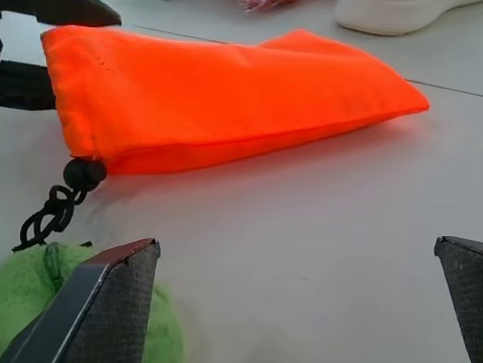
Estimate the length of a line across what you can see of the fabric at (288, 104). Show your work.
Actual size ~ 20.2 cm
Edge pixels: (56, 99), (427, 107)
Apparent size = sqrt((427 - 56)**2 + (107 - 99)**2) = 371 px
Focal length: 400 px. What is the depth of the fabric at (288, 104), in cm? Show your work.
Depth = focal length * actual size / apparent size = 400 * 20.2 / 371 = 21.8 cm
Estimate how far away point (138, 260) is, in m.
0.089
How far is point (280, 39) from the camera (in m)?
0.285
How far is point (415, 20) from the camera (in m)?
0.359
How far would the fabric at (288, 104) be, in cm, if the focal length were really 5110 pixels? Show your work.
Depth = focal length * actual size / apparent size = 5110 * 20.2 / 371 = 278.2 cm
